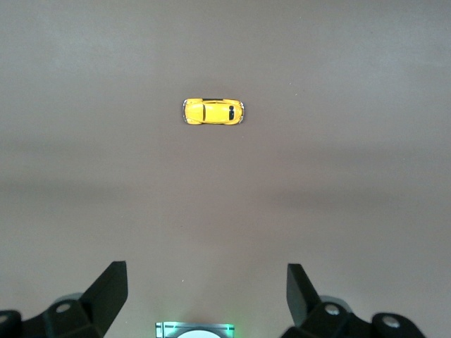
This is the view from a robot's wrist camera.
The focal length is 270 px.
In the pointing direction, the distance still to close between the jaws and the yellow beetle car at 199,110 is 347mm.
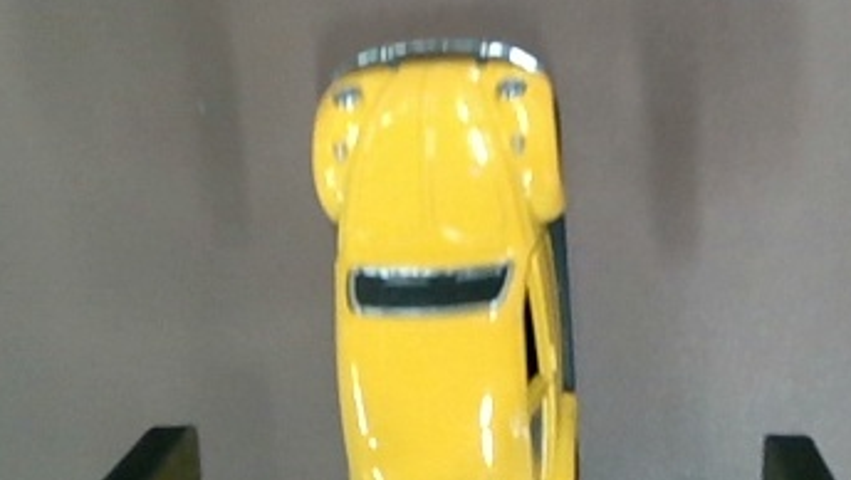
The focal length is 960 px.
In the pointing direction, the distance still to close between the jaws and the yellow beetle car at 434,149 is 14mm.
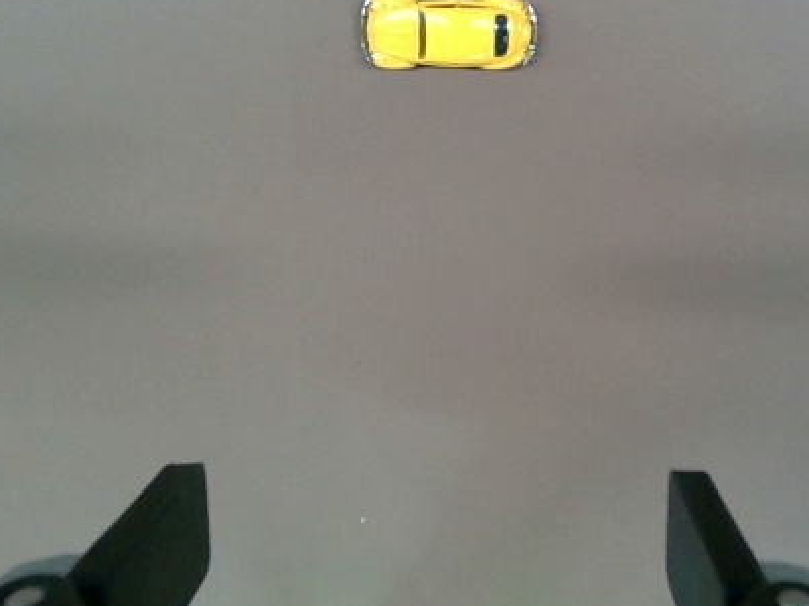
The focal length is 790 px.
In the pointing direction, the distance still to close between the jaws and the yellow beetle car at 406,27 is 344mm.
